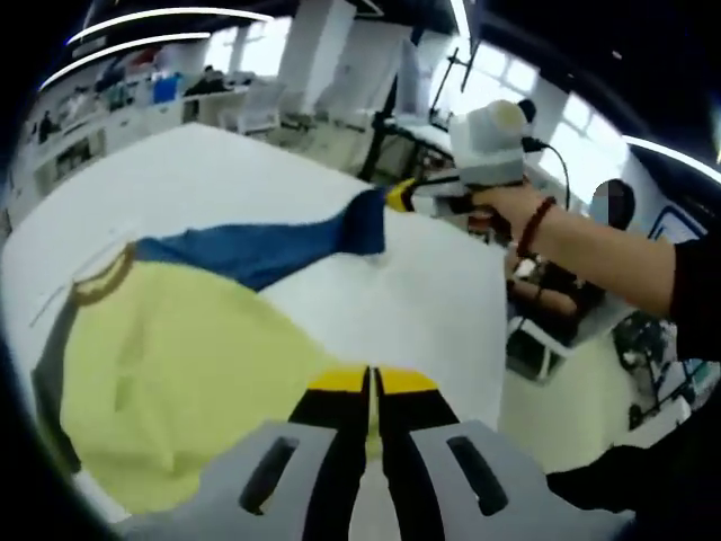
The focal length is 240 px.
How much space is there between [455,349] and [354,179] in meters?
0.421

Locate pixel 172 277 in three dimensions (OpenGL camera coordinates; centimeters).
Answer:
(-23.1, -1.6, -21.2)

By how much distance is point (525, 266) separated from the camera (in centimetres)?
83.7

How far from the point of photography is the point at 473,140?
16.4 cm

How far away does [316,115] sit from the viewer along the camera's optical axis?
9.035ft

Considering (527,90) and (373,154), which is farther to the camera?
(527,90)

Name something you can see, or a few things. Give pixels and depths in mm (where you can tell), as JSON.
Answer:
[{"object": "white counter", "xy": [417, 293], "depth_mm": 314}, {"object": "dark grey sleeve", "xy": [52, 377]}, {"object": "brownish neckband", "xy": [105, 276]}]

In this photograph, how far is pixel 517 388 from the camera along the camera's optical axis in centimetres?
66.0

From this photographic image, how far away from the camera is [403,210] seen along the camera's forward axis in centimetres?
27.1

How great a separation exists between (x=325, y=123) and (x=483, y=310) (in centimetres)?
326.5

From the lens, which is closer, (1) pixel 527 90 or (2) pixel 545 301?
(2) pixel 545 301

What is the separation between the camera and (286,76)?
3.038 m

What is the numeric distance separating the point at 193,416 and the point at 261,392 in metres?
0.070

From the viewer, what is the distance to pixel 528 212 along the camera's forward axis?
0.166m

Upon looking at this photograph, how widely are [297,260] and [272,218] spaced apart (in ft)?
0.342

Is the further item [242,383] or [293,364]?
[293,364]

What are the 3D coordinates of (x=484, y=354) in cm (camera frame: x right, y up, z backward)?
(14.8, -11.4, -26.5)

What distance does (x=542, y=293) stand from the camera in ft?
2.010
